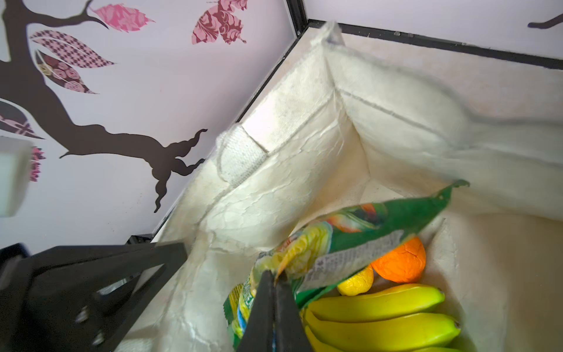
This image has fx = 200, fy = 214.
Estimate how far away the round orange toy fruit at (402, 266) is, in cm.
24.2
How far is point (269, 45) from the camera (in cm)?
56.1
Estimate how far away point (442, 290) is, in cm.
22.7
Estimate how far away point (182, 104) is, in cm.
46.4
